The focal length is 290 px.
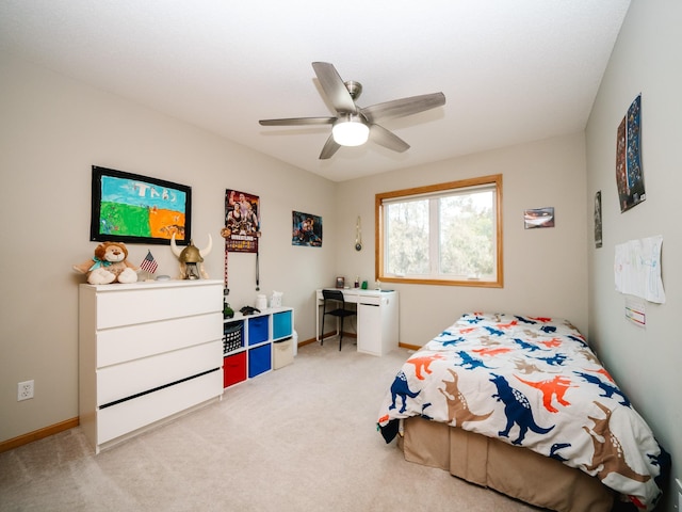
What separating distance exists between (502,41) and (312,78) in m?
1.24

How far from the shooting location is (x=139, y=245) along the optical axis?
8.09 ft

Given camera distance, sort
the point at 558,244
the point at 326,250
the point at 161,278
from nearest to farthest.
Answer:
the point at 161,278 < the point at 558,244 < the point at 326,250

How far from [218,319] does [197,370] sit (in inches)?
17.0

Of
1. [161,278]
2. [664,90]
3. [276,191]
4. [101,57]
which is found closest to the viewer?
[664,90]

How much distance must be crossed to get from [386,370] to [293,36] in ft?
10.2

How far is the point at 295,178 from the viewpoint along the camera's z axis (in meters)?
4.08

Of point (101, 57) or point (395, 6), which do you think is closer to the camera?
point (395, 6)

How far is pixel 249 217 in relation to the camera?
135 inches

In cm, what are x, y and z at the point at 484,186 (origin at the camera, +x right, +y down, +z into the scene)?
(177, -86, 356)

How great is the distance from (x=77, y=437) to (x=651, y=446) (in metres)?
3.26

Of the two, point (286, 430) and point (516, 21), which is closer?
point (516, 21)

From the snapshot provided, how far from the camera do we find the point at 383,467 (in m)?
1.72

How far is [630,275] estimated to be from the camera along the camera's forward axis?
1551 mm

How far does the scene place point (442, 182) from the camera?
380 cm

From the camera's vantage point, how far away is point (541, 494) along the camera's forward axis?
1.42 meters

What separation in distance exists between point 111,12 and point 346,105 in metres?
1.35

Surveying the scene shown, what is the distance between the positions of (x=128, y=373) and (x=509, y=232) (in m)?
3.86

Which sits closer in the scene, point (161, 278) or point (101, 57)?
point (101, 57)

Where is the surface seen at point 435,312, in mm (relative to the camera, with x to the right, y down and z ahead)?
(1256, 745, 3840)

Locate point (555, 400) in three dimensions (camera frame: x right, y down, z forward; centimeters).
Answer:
(104, 70, 140)

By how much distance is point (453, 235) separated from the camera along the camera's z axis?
382cm

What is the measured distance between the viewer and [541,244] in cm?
319
